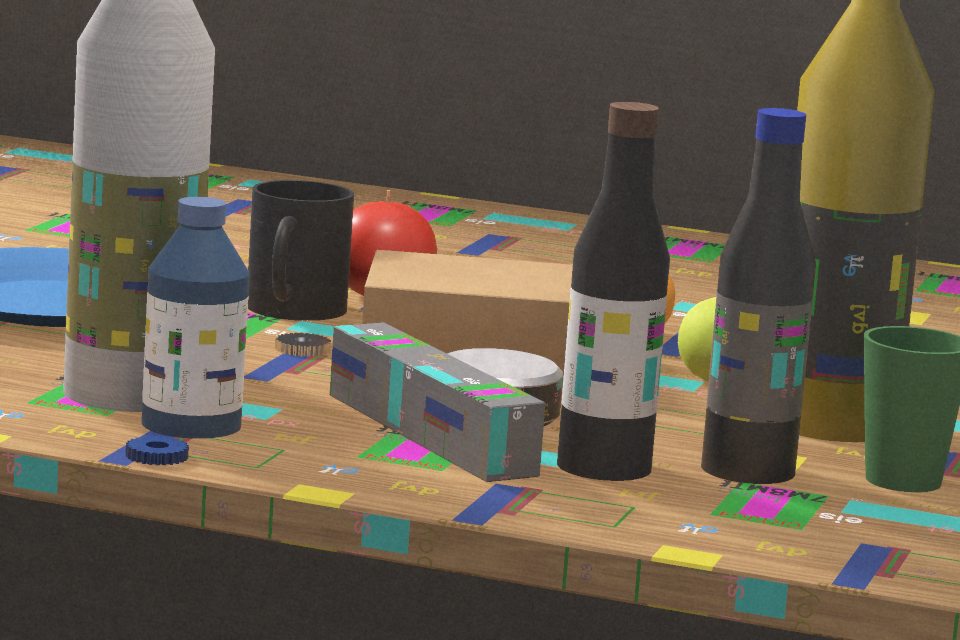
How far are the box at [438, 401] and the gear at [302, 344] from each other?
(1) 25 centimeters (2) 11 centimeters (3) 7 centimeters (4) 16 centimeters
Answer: 1
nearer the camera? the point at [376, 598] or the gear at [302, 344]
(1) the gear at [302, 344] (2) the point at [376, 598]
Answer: 1
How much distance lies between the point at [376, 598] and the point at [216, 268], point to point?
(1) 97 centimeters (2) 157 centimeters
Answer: 1
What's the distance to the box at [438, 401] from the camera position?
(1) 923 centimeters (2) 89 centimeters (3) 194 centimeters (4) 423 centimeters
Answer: 3
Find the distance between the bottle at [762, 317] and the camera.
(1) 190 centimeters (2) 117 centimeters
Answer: 1
